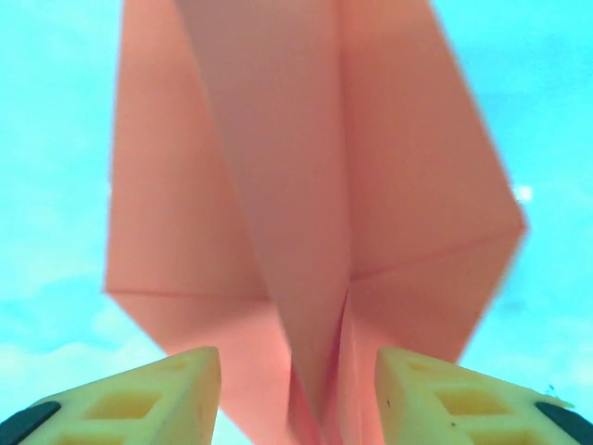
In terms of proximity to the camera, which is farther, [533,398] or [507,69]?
[507,69]

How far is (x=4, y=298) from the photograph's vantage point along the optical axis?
0.413 feet

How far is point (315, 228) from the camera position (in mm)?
106

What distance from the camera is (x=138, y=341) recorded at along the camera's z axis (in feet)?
0.414

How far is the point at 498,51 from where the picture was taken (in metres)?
0.103

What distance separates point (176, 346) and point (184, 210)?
0.047 m

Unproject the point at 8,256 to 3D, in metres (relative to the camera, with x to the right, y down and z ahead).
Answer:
(-0.098, 0.010, 0.123)

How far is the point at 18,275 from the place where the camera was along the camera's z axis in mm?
124

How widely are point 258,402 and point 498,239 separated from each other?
0.093 m

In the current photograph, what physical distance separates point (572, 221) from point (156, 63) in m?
0.135

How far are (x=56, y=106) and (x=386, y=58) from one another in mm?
103

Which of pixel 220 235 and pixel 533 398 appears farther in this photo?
pixel 220 235

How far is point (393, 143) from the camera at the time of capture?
0.347 ft

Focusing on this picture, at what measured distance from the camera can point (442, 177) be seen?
0.105m

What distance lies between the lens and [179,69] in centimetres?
10.8

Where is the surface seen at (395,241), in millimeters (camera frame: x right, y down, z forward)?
(30, 5, 110)

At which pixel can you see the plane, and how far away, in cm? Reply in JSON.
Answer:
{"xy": [306, 185], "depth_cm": 10.5}
